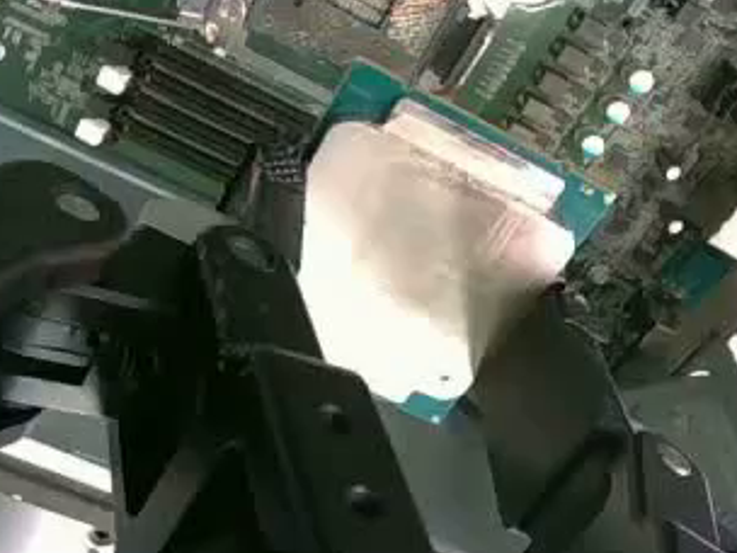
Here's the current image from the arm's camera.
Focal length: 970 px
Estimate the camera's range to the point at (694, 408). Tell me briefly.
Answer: 319 millimeters.
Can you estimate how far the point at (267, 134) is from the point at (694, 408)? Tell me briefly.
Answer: I get 170 millimeters.
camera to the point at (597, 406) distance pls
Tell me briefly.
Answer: 127 millimeters.
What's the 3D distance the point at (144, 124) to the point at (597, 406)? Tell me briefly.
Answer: 240 millimeters or so.
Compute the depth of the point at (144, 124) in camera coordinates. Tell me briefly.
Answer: Close to 330 millimeters.
